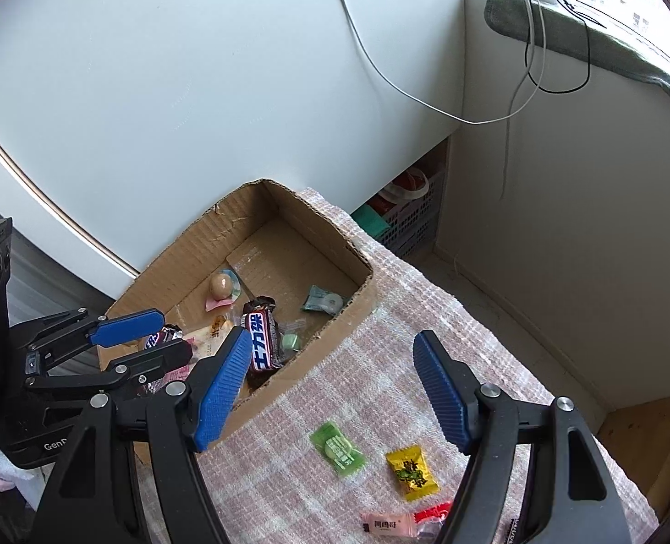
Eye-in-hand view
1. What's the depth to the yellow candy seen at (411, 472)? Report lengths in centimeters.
~16.8 cm.
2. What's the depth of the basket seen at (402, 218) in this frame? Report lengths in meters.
~0.669 m.
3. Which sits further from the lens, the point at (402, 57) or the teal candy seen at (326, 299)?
The point at (402, 57).
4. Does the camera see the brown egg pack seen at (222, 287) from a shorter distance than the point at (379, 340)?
No.
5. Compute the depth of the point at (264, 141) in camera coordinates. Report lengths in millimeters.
~272 mm.
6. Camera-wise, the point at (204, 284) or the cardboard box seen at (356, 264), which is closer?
The cardboard box seen at (356, 264).
